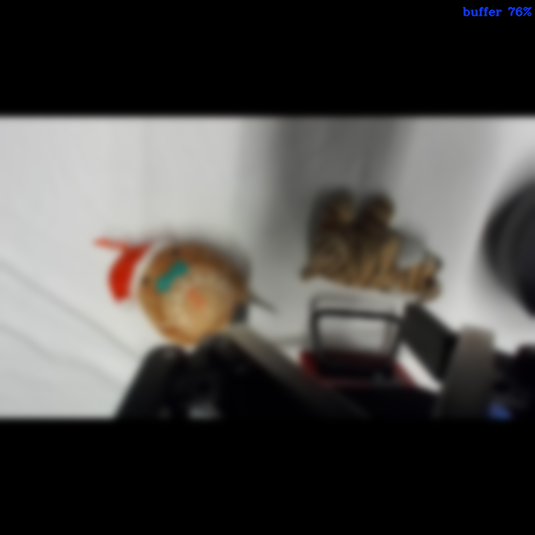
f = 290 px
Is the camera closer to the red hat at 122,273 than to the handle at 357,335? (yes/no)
yes
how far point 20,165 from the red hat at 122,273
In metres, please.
0.163 metres
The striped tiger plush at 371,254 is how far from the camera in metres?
0.265 metres
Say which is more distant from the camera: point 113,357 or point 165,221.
point 113,357
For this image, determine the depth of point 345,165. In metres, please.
0.300 metres
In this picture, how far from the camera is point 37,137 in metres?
0.298 metres
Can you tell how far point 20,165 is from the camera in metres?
0.306 metres
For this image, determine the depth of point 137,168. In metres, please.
0.304 metres
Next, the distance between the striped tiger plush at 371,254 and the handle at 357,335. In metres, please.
0.135 metres
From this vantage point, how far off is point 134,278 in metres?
0.289 metres
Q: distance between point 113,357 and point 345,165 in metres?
0.364 metres
